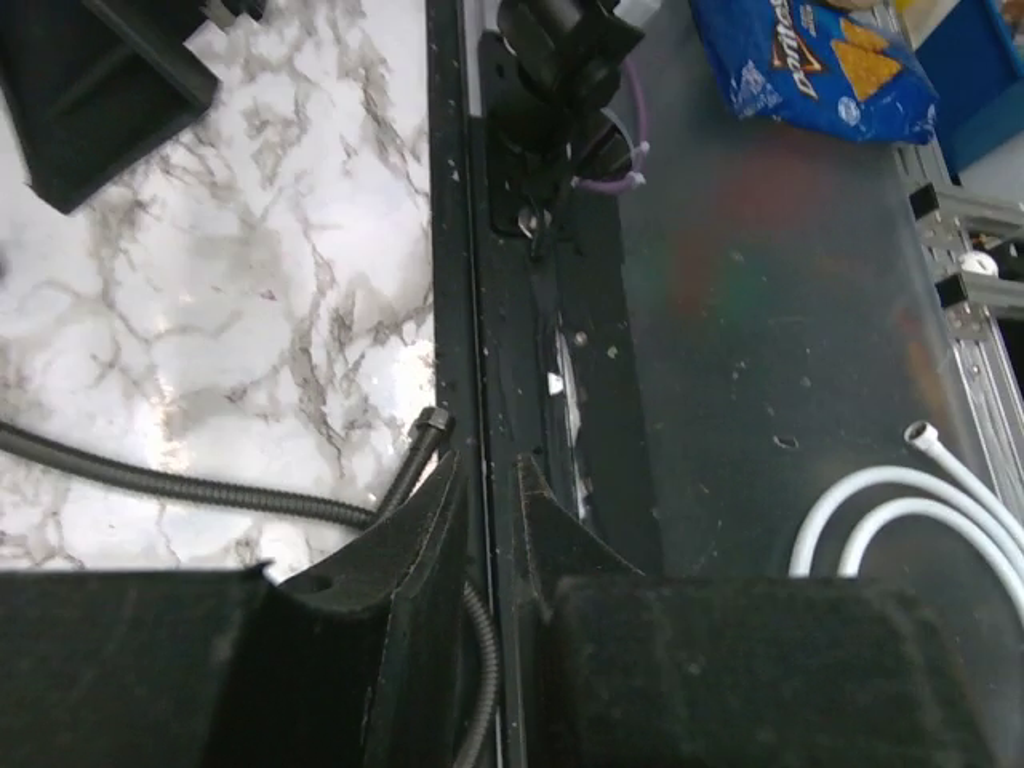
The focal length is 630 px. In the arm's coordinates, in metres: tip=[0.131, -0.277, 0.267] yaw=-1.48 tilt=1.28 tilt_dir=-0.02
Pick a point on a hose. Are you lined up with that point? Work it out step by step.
Hose: pixel (44, 452)
Going straight down, the gripper lands at: (364, 576)
Error right in the image ≈ -0.171 m
Error up in the image ≈ 0.055 m
Image right, in the arm's axes = (cos(yaw), sin(yaw)) = (cos(-1.48), sin(-1.48)) = (0.091, -0.996)
Image up, in the arm's axes = (-sin(yaw), cos(yaw)) = (0.996, 0.091)
Move = error right × image right + error up × image up = -0.171 × (0.091, -0.996) + 0.055 × (0.996, 0.091) = (0.039, 0.175) m
New position = tip + move = (0.131, -0.277) + (0.039, 0.175) = (0.170, -0.102) m
Distance to move = √(0.039² + 0.175²) = 0.179 m
Lined up (within 0.02 m)? 0.179 ≥ 0.02, so no
